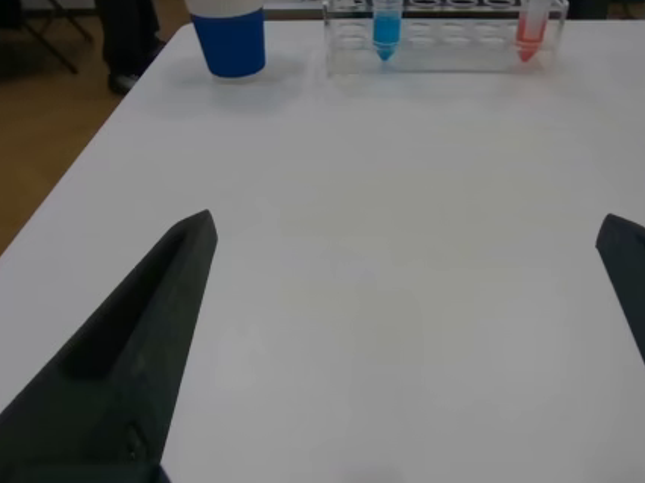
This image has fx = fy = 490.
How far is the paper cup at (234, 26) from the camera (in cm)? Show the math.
Physical size ≈ 6.2 cm
Opposite edges: (195, 27), (262, 26)
Apparent size = √((262 - 195)² + (27 - 26)²) = 67 px
Depth = focal length × physical size / apparent size = 490 × 6.2 / 67 = 45.3 cm
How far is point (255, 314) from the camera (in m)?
0.283
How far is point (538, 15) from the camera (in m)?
0.479
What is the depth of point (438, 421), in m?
0.235
